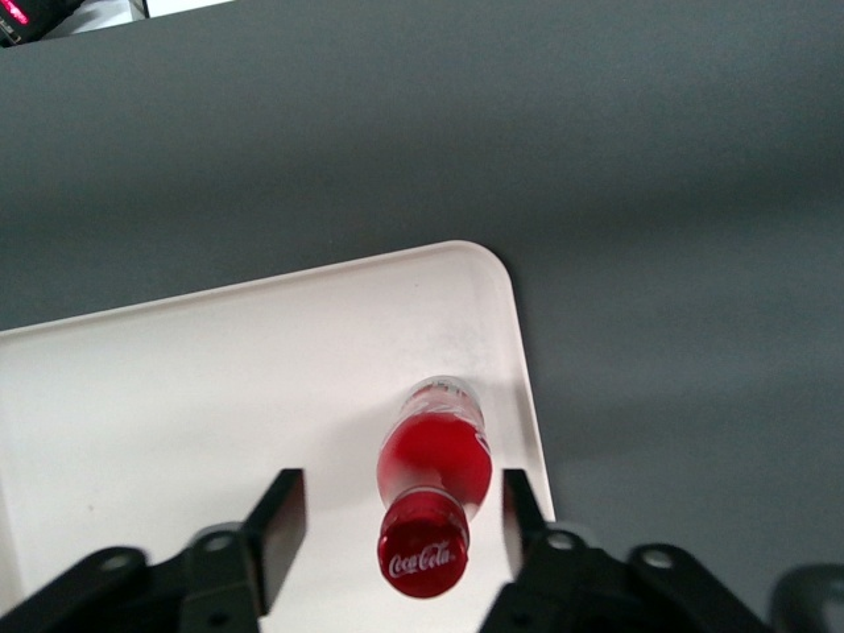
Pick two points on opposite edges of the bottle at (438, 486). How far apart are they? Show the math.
Physical size ≈ 4.6 cm
Opposite edges: (379, 486), (488, 486)
Apparent size = 488 - 379 = 109 px
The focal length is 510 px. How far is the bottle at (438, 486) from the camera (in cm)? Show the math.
Depth = focal length × physical size / apparent size = 510 × 4.6 / 109 = 21.5 cm
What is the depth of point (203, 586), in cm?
8.7
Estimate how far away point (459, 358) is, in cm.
32.8
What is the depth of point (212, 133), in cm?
32.9
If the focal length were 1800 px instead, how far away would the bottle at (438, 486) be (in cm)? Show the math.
Depth = focal length × physical size / apparent size = 1800 × 4.6 / 109 = 76.0 cm
